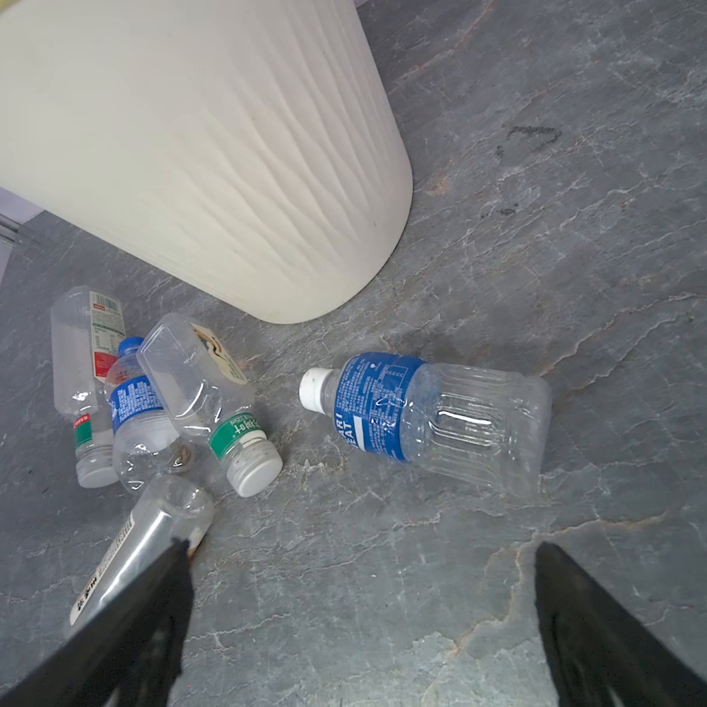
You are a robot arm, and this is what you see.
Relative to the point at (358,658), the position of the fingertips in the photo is higher.
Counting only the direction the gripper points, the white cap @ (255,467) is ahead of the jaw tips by 163 millimetres.
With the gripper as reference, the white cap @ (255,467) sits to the left.
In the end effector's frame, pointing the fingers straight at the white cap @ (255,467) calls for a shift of 77 millimetres left and 124 millimetres down.
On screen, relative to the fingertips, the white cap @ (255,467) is higher.
